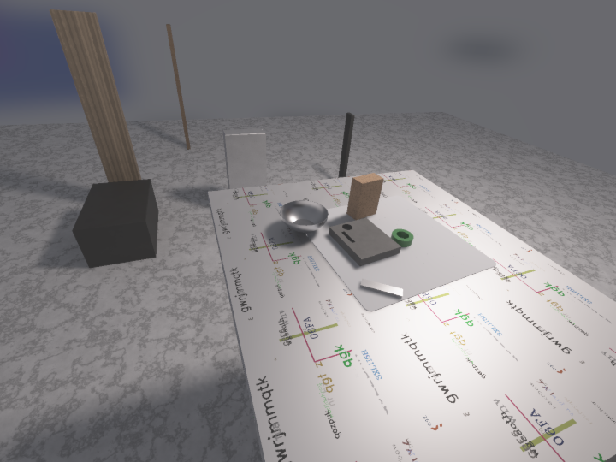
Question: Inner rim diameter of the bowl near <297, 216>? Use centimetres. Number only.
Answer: 12.4

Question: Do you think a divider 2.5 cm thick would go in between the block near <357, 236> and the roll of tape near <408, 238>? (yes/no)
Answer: no

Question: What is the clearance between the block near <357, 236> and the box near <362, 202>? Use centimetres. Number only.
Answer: 2.4

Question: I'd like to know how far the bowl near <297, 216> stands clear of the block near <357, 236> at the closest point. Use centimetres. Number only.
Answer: 1.5

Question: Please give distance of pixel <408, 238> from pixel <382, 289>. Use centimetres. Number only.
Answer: 20.2

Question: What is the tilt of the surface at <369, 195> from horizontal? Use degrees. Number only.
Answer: 90

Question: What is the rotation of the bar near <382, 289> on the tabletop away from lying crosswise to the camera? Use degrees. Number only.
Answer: 18

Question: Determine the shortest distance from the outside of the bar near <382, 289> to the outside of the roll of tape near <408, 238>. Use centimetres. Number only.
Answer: 16.1

